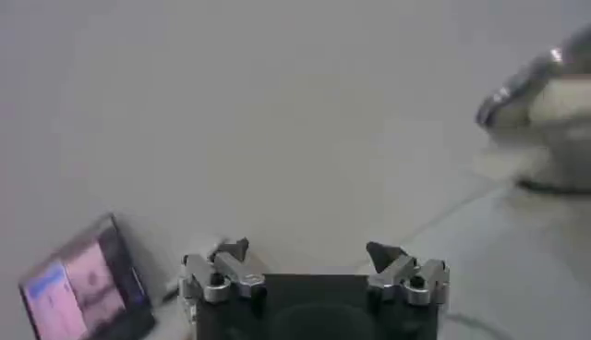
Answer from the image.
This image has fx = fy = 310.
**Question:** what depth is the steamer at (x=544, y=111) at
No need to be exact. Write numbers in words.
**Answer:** Thirty-six centimetres

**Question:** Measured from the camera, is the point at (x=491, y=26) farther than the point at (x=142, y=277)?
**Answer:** No

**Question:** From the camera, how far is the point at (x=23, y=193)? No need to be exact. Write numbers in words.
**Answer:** Eighty-five centimetres

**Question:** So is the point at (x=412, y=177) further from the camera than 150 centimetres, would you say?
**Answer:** No

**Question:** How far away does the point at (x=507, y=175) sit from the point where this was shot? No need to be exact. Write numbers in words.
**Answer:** Twenty-six centimetres

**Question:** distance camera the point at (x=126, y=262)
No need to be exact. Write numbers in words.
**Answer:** Seventy-eight centimetres

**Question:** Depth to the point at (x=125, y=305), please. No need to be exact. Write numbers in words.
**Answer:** Seventy-seven centimetres

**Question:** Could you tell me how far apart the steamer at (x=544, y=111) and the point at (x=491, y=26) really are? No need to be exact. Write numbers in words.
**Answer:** Thirty-four centimetres

